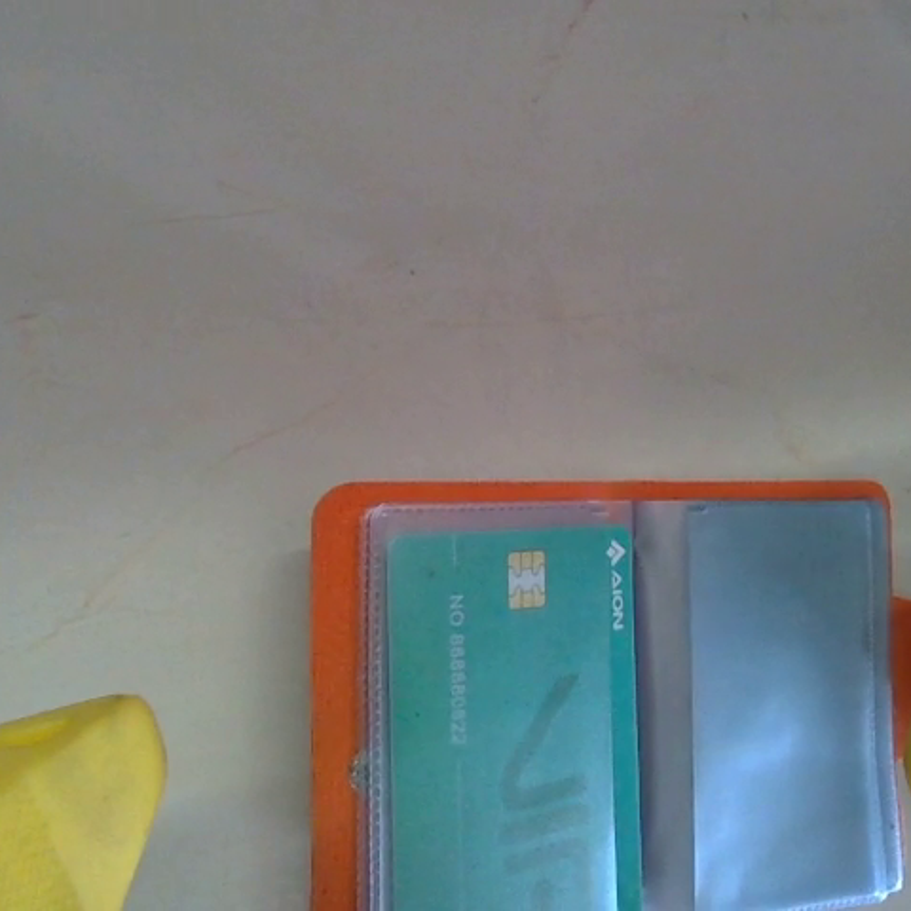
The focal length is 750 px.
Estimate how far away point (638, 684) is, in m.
0.15
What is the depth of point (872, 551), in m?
0.18
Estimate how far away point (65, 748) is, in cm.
7.6
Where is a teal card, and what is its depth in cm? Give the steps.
Pixel: (511, 663)
Edge pixels: (387, 721), (634, 718)
Span in pixels = √((634 − 387)² + (721 − 718)²) = 247 px
Real span ≈ 4.9 cm
Distance = focal length × real span / span in pixels = 750 × 4.9 / 247 = 14.9 cm
